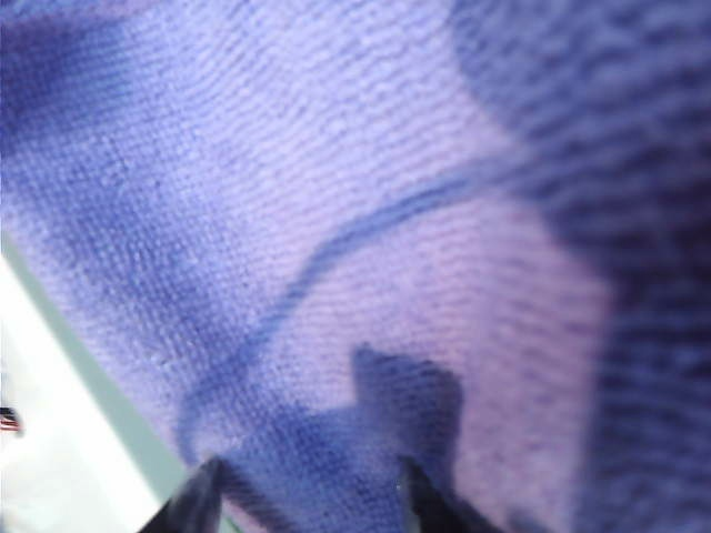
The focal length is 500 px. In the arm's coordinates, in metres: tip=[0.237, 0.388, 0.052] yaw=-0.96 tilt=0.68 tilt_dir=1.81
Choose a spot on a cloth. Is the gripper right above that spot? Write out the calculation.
Cloth: at (357, 239)
Going straight down, the gripper lands at: (368, 419)
Offset right in the image: about -0.001 m
Offset up in the image: about 0.040 m
Image right, in the arm's axes = (cos(yaw), sin(yaw)) = (cos(-0.96), sin(-0.96)) = (0.574, -0.819)
Image up, in the arm's axes = (-sin(yaw), cos(yaw)) = (0.819, 0.574)
Move = offset right * image right + offset up * image up = -0.001 * (0.574, -0.819) + 0.040 * (0.819, 0.574) = (0.032, 0.024) m
New position = tip + move = (0.237, 0.388) + (0.032, 0.024) = (0.269, 0.412) m
Length of the move = sqrt(0.032^2 + 0.024^2) = 0.040 m
Lined up (within 0.02 m)? 0.040 >= 0.02, so no
